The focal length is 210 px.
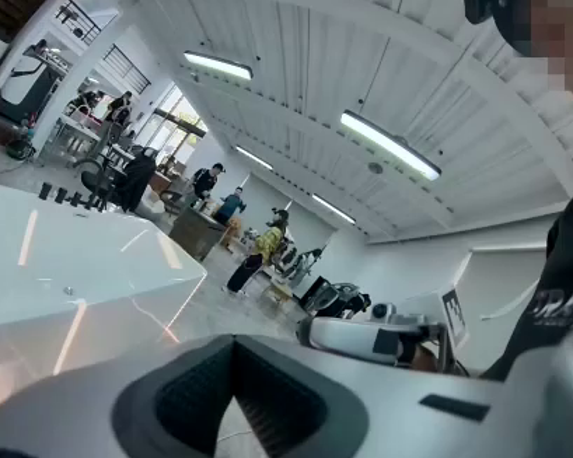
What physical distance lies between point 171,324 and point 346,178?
3900mm

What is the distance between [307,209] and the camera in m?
4.792

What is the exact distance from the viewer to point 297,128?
3.116 meters

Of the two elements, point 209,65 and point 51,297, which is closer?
point 51,297

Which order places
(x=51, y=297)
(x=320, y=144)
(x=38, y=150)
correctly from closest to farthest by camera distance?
1. (x=51, y=297)
2. (x=38, y=150)
3. (x=320, y=144)

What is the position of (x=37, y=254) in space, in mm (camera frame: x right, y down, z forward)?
(-804, 83, 393)

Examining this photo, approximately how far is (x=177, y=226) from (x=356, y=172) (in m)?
3.155

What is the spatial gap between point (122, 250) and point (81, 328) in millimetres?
511

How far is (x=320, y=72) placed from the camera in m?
2.101

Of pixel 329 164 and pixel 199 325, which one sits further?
pixel 329 164

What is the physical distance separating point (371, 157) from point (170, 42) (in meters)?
3.775

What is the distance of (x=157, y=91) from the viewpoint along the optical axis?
431.3 centimetres

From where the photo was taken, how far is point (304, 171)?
4.803 metres

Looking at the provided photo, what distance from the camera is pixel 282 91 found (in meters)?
2.765

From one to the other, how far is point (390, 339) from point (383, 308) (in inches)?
3.74

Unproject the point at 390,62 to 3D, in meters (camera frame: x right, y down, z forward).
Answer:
(0.961, -1.397, 1.553)

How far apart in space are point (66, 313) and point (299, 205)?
15.035ft

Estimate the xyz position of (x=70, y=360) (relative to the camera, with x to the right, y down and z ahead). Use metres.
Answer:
(-0.757, 0.503, 0.441)

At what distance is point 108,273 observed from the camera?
627 millimetres

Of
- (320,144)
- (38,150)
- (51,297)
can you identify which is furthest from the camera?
(320,144)

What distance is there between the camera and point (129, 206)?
75.79 inches

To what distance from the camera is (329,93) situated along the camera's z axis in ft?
7.681

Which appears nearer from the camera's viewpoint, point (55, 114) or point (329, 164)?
point (55, 114)
